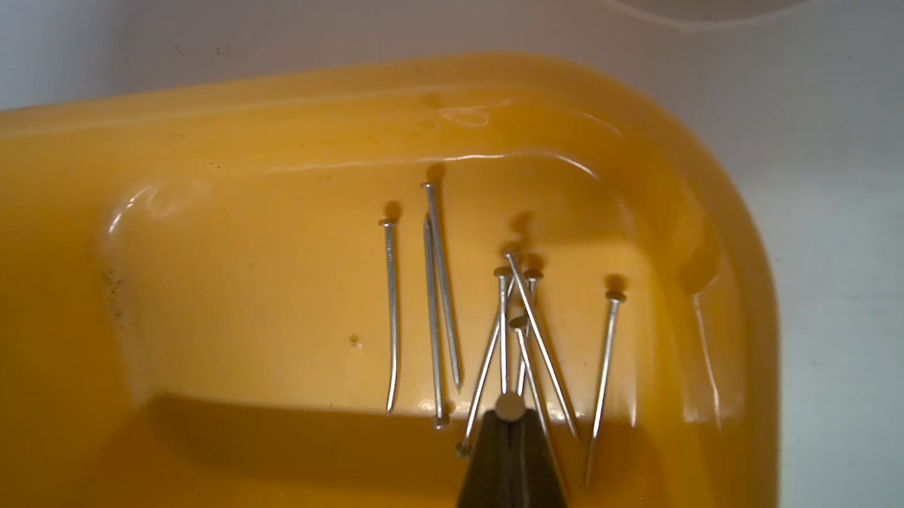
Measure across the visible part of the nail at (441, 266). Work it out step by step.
Actual size ~ 7.2 cm
Edge pixels: (428, 181), (461, 383)
Size in the image = sqrt((461 - 428)**2 + (383 - 181)**2) = 205 px
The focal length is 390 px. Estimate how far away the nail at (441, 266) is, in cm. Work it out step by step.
Distance from the camera = focal length * actual size / size in the image = 390 * 7.2 / 205 = 13.7 cm
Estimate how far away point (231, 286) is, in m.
0.16
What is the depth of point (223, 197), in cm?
15.3
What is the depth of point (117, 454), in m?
0.16
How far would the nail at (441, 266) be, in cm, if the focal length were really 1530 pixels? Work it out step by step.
Distance from the camera = focal length * actual size / size in the image = 1530 * 7.2 / 205 = 53.7 cm
